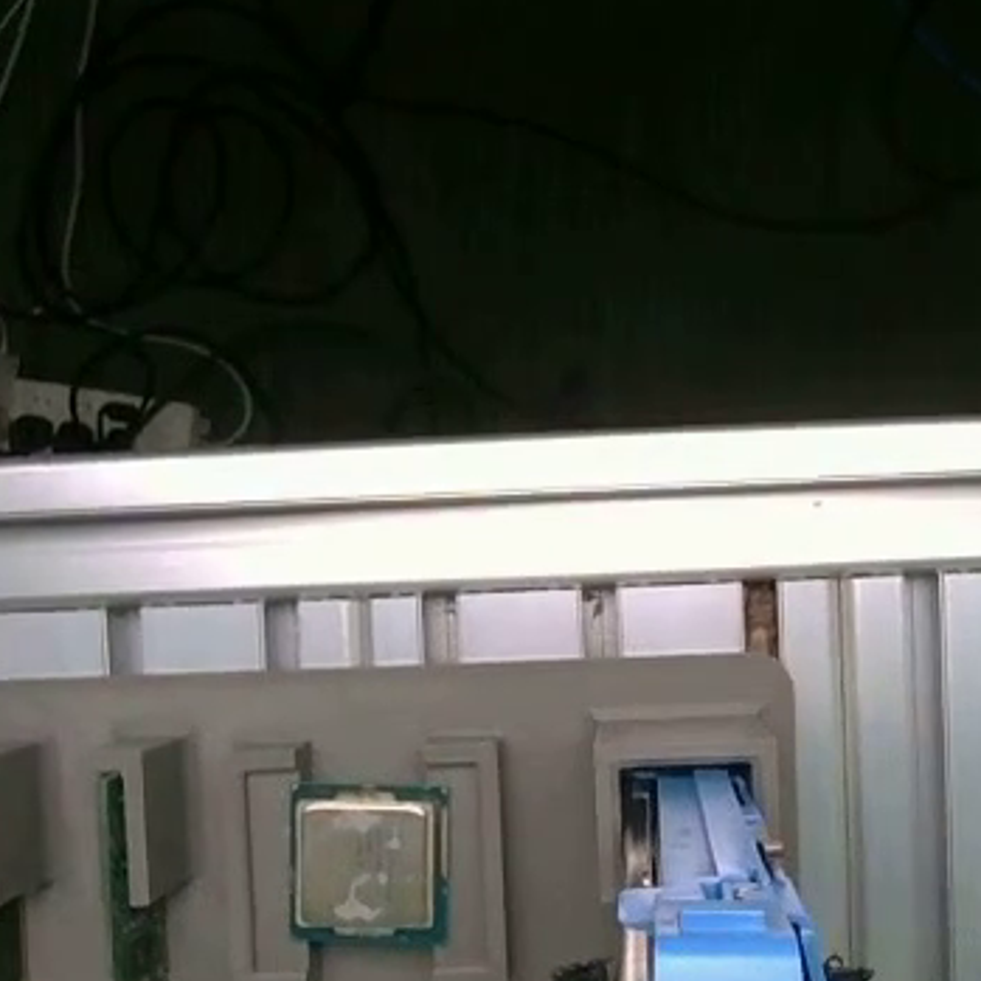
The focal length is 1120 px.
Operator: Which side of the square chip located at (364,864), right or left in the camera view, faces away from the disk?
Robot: Left
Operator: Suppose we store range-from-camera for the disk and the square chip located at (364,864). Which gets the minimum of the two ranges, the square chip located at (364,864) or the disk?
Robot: The disk
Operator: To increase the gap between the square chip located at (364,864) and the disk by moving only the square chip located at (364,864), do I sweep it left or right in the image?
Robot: Left
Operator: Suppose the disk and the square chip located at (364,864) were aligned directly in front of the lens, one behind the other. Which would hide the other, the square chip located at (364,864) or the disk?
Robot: The disk
